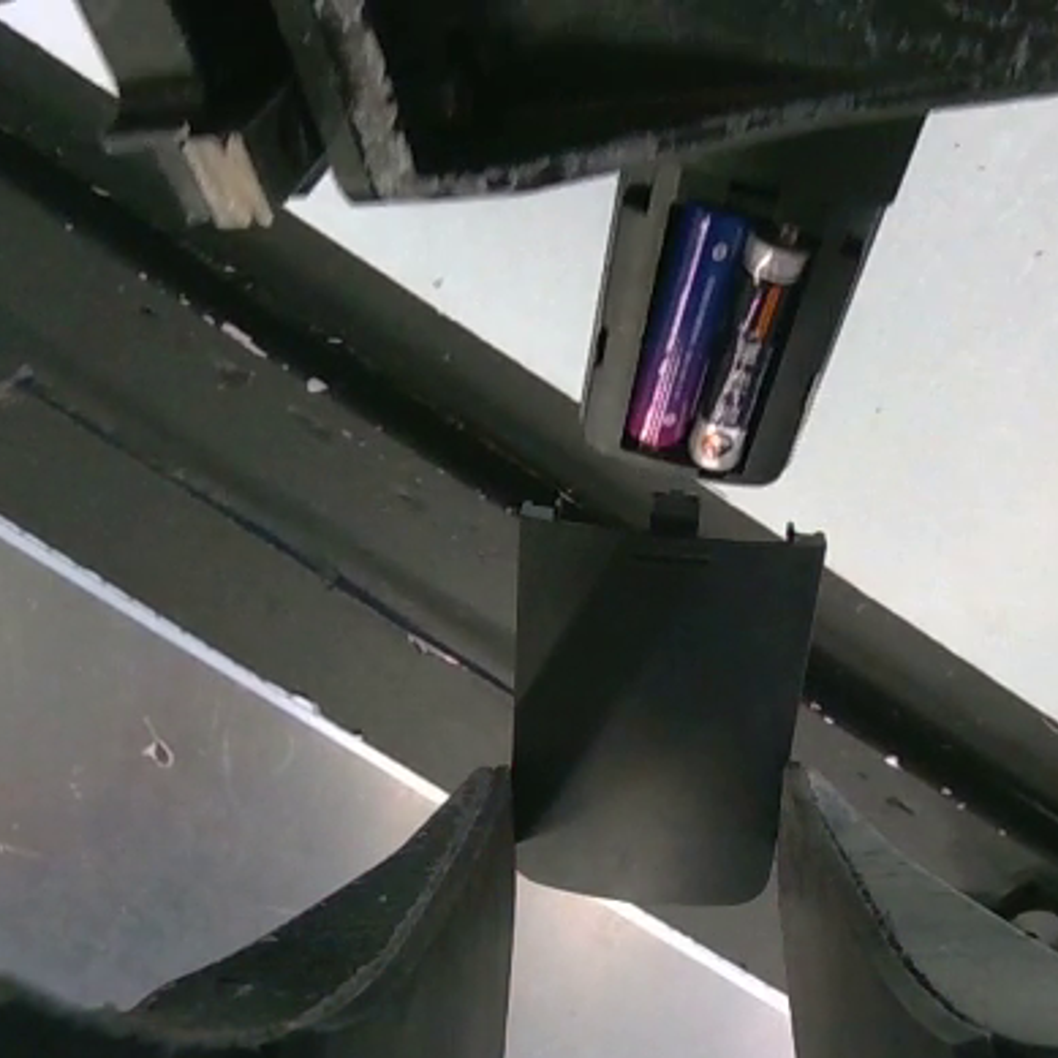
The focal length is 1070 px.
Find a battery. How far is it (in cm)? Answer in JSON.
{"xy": [697, 270], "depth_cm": 13.4}
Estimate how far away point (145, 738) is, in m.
0.43
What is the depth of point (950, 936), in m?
0.09
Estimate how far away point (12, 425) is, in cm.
34.7
